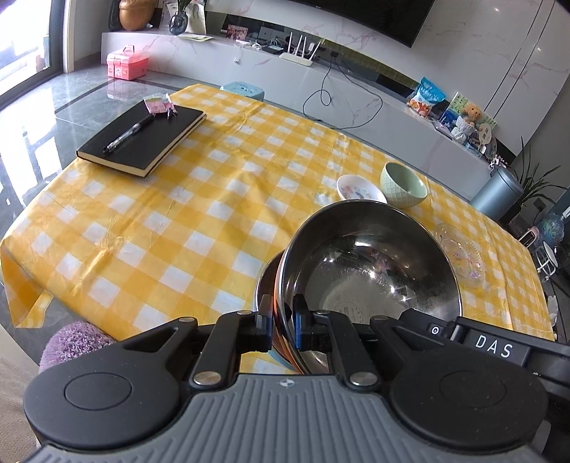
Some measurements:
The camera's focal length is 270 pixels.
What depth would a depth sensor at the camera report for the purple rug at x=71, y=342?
about 18.0 centimeters
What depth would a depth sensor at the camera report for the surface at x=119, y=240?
about 26.5 centimeters
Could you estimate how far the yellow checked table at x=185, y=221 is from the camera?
about 31.2 centimeters
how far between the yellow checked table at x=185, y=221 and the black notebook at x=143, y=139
about 16.8 centimeters
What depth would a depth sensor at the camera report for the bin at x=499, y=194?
about 126.1 centimeters
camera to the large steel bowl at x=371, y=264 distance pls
about 18.3 centimeters
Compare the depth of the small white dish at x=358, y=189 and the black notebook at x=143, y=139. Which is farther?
the small white dish
